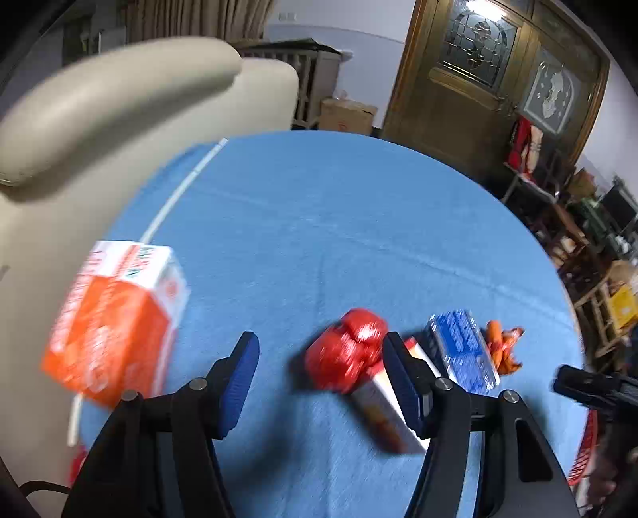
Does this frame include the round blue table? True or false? True
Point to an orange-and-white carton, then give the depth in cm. (115, 315), 11.1 centimetres
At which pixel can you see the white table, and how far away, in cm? Not found
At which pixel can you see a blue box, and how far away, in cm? (462, 351), 17.9 centimetres
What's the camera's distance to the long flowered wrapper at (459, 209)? Not in the image
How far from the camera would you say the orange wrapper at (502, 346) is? 20.1 centimetres
